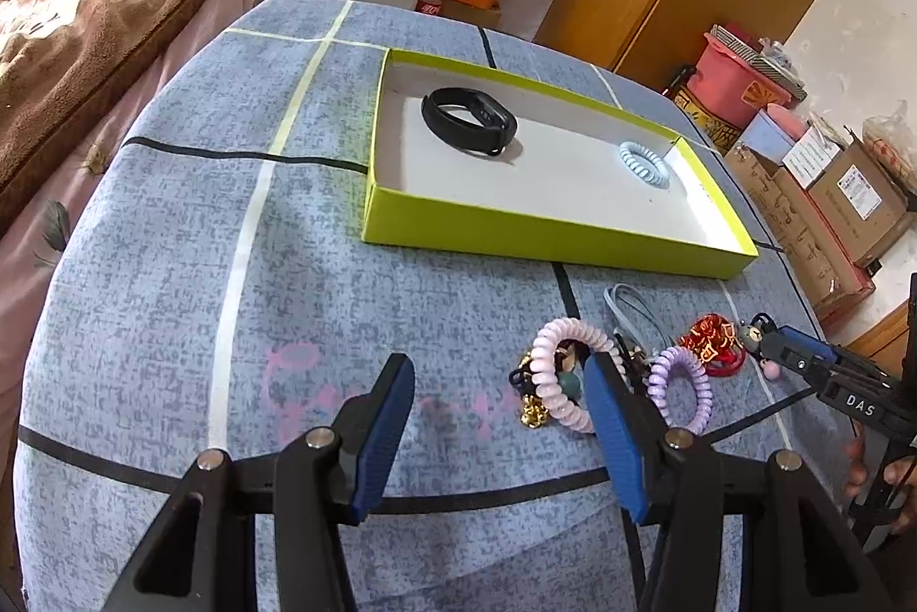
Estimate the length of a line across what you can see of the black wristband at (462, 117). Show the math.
Actual size ≈ 6.3 cm
Endpoints: (421, 108), (516, 130)
Size in the image = √((516 − 421)² + (130 − 108)²) = 98 px
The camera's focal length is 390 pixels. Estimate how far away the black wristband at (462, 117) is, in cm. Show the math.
Depth = focal length × actual size ÷ size in the image = 390 × 6.3 ÷ 98 = 25.1 cm
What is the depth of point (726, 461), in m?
0.068
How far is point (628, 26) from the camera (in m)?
0.993
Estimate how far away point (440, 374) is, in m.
0.149
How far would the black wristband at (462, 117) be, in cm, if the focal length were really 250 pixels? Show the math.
Depth = focal length × actual size ÷ size in the image = 250 × 6.3 ÷ 98 = 16.1 cm
